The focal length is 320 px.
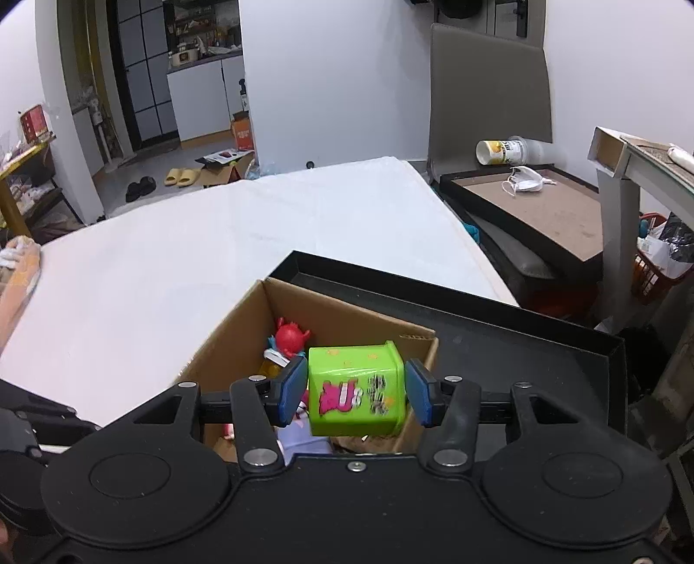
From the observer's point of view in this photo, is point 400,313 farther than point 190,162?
No

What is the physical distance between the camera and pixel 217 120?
2.22 metres

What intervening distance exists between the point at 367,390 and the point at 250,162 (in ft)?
5.35

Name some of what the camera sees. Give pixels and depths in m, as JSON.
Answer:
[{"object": "green printed tin", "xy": [356, 393], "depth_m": 0.128}]

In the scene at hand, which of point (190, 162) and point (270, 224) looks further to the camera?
point (190, 162)

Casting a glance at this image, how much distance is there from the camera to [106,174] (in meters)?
2.19

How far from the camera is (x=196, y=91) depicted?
78.72 inches

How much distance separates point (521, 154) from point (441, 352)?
2.050 feet

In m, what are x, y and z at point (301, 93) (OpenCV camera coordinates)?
(-0.260, -0.900, 1.294)

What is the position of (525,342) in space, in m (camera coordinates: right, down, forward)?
(0.179, 0.060, 0.308)

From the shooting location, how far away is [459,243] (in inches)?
17.67

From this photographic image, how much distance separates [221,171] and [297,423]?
58.87 inches

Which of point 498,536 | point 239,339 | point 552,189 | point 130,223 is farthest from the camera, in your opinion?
point 552,189

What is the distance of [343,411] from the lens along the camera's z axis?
126mm

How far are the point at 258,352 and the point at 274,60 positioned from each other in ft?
4.66

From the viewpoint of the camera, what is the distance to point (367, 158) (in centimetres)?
158.7

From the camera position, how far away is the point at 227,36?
195.4 cm

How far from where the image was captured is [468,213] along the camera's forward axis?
563 mm
